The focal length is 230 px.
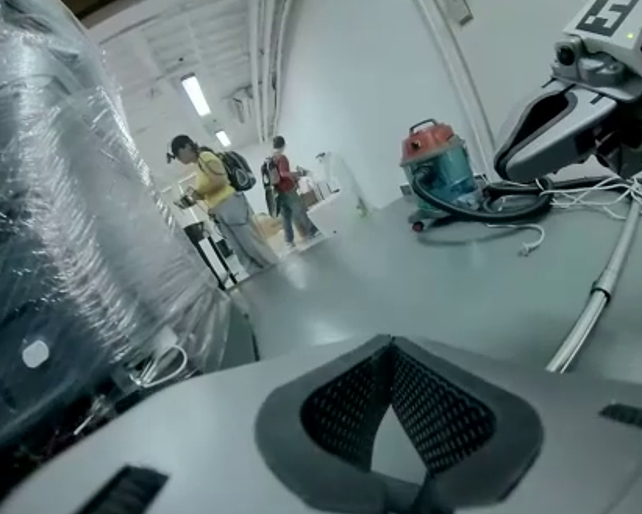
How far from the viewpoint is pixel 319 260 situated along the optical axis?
146.9 cm

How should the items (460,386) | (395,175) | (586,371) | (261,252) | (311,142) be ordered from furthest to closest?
1. (311,142)
2. (261,252)
3. (395,175)
4. (586,371)
5. (460,386)

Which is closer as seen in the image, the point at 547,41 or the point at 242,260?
the point at 547,41

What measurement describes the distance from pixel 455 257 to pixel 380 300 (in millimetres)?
293

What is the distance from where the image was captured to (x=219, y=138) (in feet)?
15.962

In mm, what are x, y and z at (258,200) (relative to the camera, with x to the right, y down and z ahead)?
(-1728, -1482, 6442)

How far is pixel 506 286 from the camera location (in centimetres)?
45.8

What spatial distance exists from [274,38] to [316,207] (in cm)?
220.3

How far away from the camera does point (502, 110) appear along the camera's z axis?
2.265 ft

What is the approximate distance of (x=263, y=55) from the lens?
8.306 ft

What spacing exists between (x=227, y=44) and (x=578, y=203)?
154.65 inches

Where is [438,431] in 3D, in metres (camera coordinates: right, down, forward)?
(0.040, 0.071, 0.075)

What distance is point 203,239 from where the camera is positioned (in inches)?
78.71

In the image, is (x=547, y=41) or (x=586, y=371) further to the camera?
(x=547, y=41)

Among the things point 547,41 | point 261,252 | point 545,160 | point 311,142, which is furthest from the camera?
point 311,142

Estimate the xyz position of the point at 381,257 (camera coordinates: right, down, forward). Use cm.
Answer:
(26.8, 0.3, 103.2)

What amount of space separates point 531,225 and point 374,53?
1520 mm

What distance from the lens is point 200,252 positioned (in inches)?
73.53

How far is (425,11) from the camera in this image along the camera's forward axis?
0.690 m

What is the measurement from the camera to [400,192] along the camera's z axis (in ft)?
6.396

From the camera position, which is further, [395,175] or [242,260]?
[242,260]

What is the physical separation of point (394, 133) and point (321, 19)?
132.8 centimetres

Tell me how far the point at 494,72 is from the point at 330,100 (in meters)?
1.925
